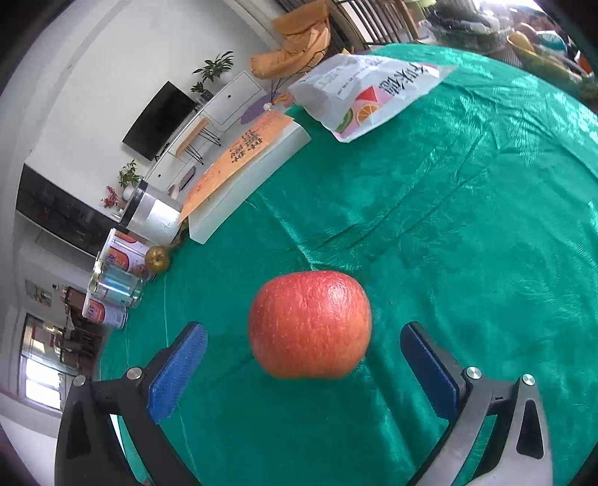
- Which one's nearer, the spot at (345, 67) or the spot at (483, 344)?
[A] the spot at (345, 67) [B] the spot at (483, 344)
- B
- what is distance of the spot at (395, 297) to the camera
[A] 13.4 cm [B] 49.4 cm [C] 25.7 cm
- A
- Which object has the greater depth, the spot at (307, 279) or the spot at (469, 107)?
[A] the spot at (307, 279) [B] the spot at (469, 107)
- B
- How much distance separates the camera from the spot at (141, 154)?
[A] 316.1 cm [B] 498.3 cm [C] 200.6 cm [D] 785.4 cm
- C
- Depth to the spot at (369, 82), please.
[A] 17.8 cm [B] 64.9 cm [C] 34.0 cm
- A
- Checking: how far is the spot at (369, 82) from the spot at (483, 344)?
[A] 49.4 cm [B] 24.6 cm
- B
- Estimate how far the spot at (345, 67) lies from the spot at (141, 154) in the physical scene.
[A] 145.5 cm [B] 546.7 cm [C] 75.1 cm [D] 282.1 cm
- D
